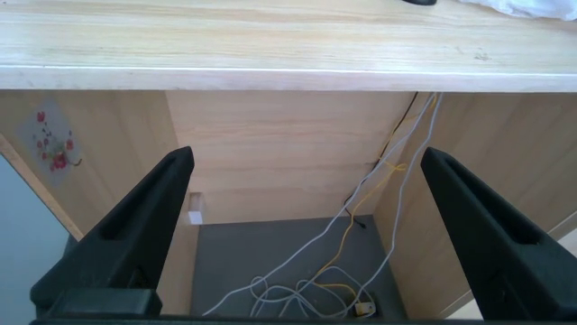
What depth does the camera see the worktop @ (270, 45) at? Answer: 25.9 centimeters
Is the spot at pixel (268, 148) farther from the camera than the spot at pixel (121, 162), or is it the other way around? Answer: The spot at pixel (268, 148)
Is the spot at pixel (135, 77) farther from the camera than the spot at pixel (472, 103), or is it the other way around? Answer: The spot at pixel (472, 103)
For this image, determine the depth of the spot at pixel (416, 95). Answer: 85.0 centimeters
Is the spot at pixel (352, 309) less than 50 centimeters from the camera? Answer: No
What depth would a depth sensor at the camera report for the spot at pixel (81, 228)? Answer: 43.0 centimeters
